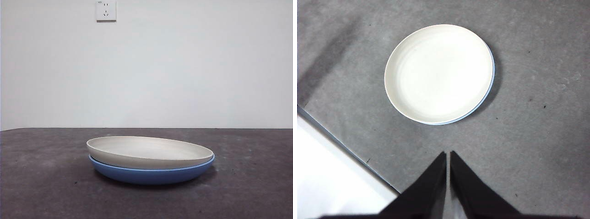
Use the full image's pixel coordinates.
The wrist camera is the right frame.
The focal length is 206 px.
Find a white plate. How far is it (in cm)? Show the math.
Position in the image: (439, 73)
Endpoints: (384, 74), (494, 74)
Apparent size = 494 - 384 = 110 px
Real size ≈ 21.2 cm
Distance = focal length * real size / apparent size = 206 * 21.2 / 110 = 39.7 cm
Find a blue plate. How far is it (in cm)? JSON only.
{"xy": [491, 73], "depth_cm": 36.0}
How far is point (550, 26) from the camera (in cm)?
38.5
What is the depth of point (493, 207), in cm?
6.9
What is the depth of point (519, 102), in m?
0.353
